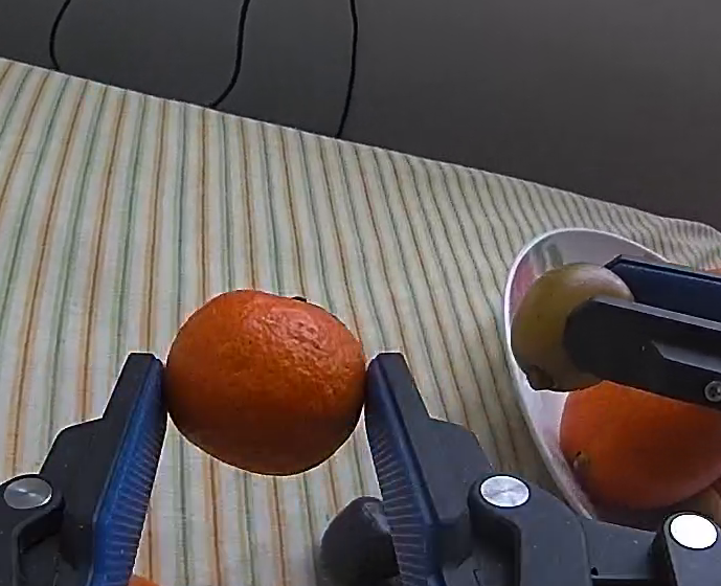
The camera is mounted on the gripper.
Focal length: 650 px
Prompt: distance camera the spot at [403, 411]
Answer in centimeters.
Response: Somewhere near 10.3 centimeters.

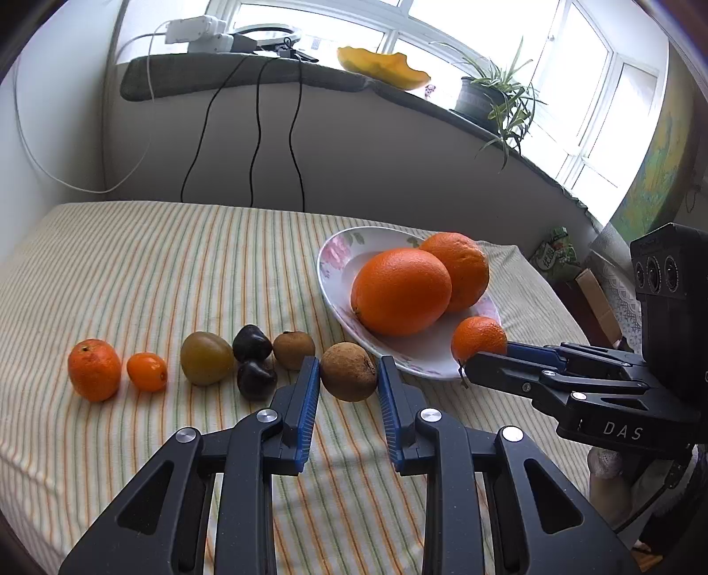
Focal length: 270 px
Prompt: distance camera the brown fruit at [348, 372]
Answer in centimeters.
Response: Somewhere near 11.1 centimeters.

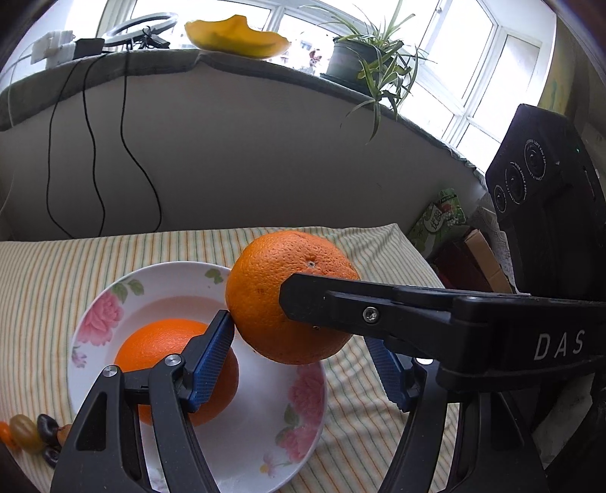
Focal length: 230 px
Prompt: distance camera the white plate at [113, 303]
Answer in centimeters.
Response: Somewhere near 12.9 centimeters.

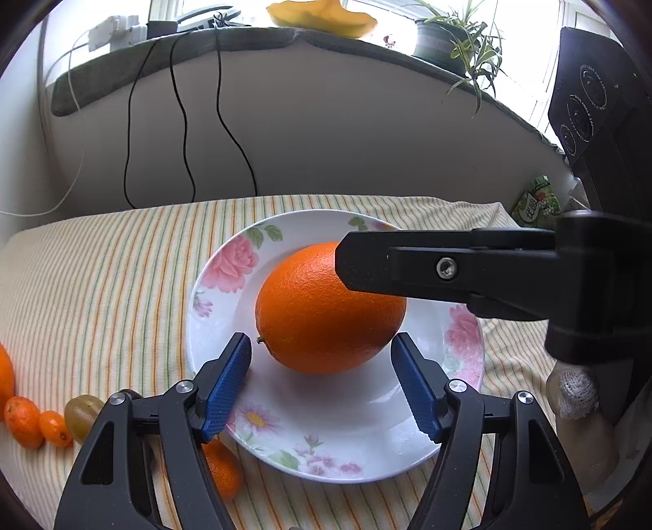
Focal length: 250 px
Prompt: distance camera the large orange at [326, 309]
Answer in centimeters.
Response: Somewhere near 9.0 centimeters.

